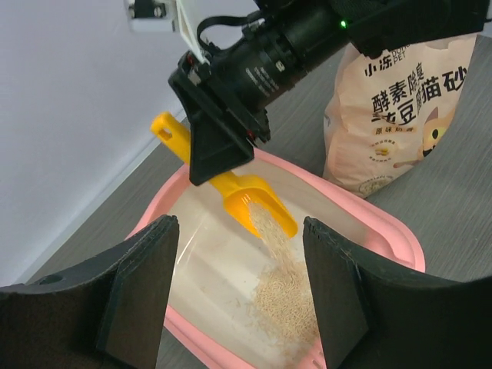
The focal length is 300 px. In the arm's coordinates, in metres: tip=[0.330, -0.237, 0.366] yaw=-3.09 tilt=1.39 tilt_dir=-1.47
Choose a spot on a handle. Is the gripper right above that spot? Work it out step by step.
Handle: at (171, 132)
Where the gripper would land: (299, 309)
Gap right in the image: about -0.090 m
Gap up in the image: about 0.134 m
Image right, in the arm's axes = (cos(yaw), sin(yaw)) = (cos(-3.09), sin(-3.09)) = (-0.999, -0.052)
Image up, in the arm's axes = (-sin(yaw), cos(yaw)) = (0.052, -0.999)
Move = gap right * image right + gap up * image up = -0.090 * (-0.999, -0.052) + 0.134 * (0.052, -0.999) = (0.097, -0.129) m
Goal = tip + move = (0.330, -0.237) + (0.097, -0.129) = (0.427, -0.366) m
Distance to move = sqrt(0.097^2 + (-0.129)^2) = 0.161 m
Lined up (within 0.02 m)? 0.161 >= 0.02, so no
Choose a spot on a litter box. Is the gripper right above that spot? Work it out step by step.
Litter box: at (221, 259)
Where the gripper would land: (299, 309)
Gap right in the image: about -0.124 m
Gap up in the image: about 0.082 m
Image right, in the arm's axes = (cos(yaw), sin(yaw)) = (cos(-3.09), sin(-3.09)) = (-0.999, -0.052)
Image up, in the arm's axes = (-sin(yaw), cos(yaw)) = (0.052, -0.999)
Move = gap right * image right + gap up * image up = -0.124 * (-0.999, -0.052) + 0.082 * (0.052, -0.999) = (0.128, -0.075) m
Goal = tip + move = (0.330, -0.237) + (0.128, -0.075) = (0.458, -0.312) m
Distance to move = sqrt(0.128^2 + (-0.075)^2) = 0.148 m
Lined up (within 0.02 m)? 0.148 >= 0.02, so no
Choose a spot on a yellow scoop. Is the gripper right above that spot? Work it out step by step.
Yellow scoop: at (240, 190)
Where the gripper would land: (299, 309)
Gap right in the image: about -0.041 m
Gap up in the image: about 0.103 m
Image right, in the arm's axes = (cos(yaw), sin(yaw)) = (cos(-3.09), sin(-3.09)) = (-0.999, -0.052)
Image up, in the arm's axes = (-sin(yaw), cos(yaw)) = (0.052, -0.999)
Move = gap right * image right + gap up * image up = -0.041 * (-0.999, -0.052) + 0.103 * (0.052, -0.999) = (0.046, -0.101) m
Goal = tip + move = (0.330, -0.237) + (0.046, -0.101) = (0.376, -0.338) m
Distance to move = sqrt(0.046^2 + (-0.101)^2) = 0.111 m
Lined up (within 0.02 m)? 0.111 >= 0.02, so no
